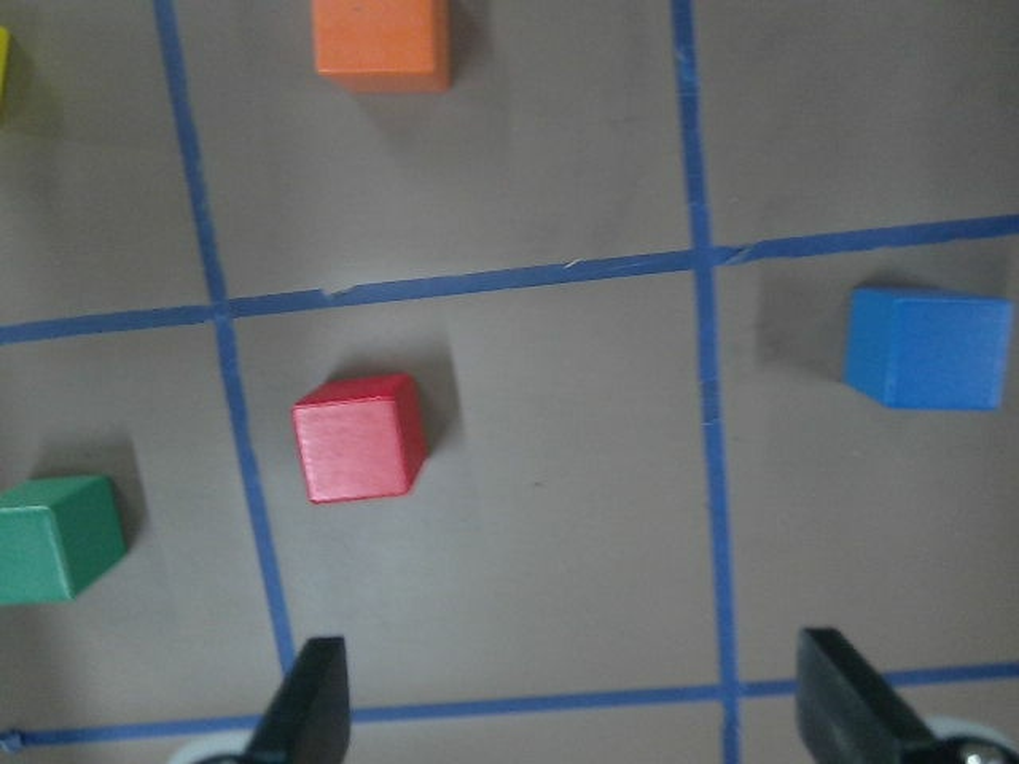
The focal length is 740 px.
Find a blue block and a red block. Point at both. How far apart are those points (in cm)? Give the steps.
Blue block: at (929, 349), depth ~ 31.7 cm
Red block: at (359, 430), depth ~ 33.5 cm
Gap in the image plane ~ 25.2 cm
Depth gap = 33.5 - 31.7 = 1.8 cm
Total distance = sqrt(gap in the image plane**2 + depth gap**2) = sqrt(25.2**2 + 1.8**2) = 25.3 cm
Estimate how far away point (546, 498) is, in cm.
39.2
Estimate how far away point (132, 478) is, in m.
0.40
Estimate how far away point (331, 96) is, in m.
0.35
